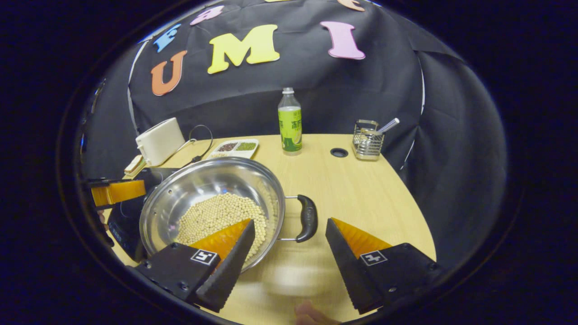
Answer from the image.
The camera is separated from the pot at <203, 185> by 28 cm.
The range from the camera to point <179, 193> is 24 cm.
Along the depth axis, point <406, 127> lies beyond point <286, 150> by 18 cm.
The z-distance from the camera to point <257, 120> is 64 cm.
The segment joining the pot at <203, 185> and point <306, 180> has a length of 23 cm.
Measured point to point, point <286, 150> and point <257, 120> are 33 cm apart.
